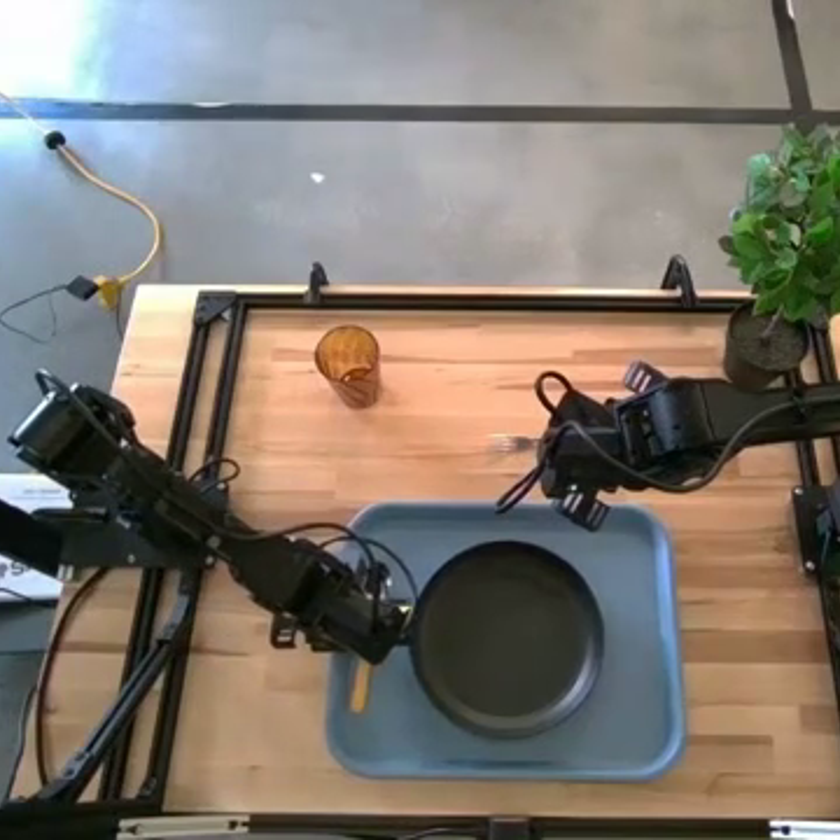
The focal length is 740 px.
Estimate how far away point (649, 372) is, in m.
0.773
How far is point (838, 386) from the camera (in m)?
0.628
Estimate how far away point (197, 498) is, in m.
0.696
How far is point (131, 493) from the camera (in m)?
0.658
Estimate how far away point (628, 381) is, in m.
0.775
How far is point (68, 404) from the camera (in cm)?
67.3
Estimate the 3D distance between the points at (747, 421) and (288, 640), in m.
0.606
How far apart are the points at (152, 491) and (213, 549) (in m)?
0.081
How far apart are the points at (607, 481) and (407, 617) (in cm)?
35.6
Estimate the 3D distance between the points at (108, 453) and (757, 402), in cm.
61.7
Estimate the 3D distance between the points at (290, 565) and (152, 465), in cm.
16.8
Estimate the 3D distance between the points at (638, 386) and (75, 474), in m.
0.555
